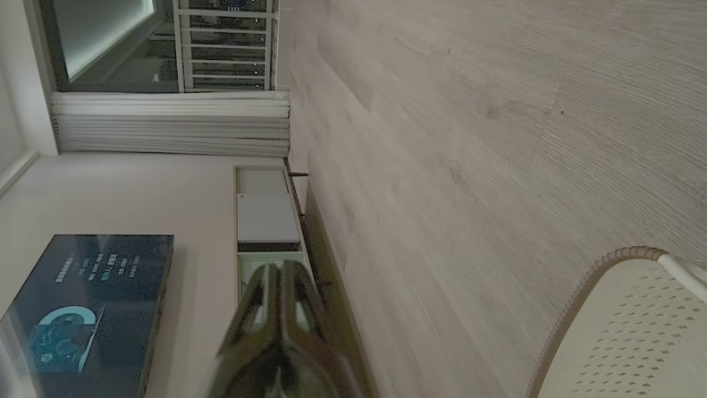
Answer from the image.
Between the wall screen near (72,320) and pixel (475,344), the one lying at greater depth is the wall screen near (72,320).
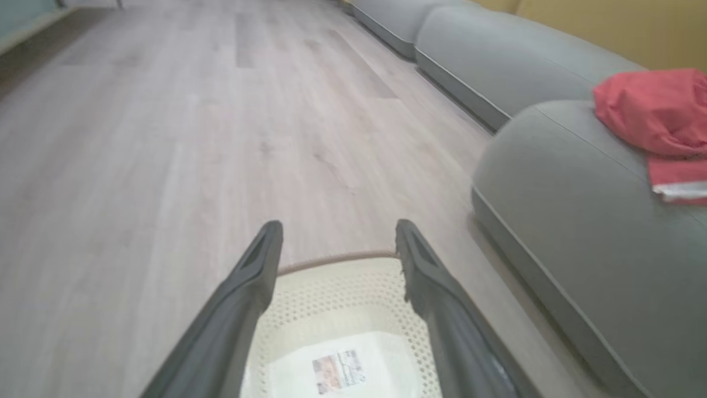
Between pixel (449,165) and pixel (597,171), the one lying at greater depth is pixel (449,165).
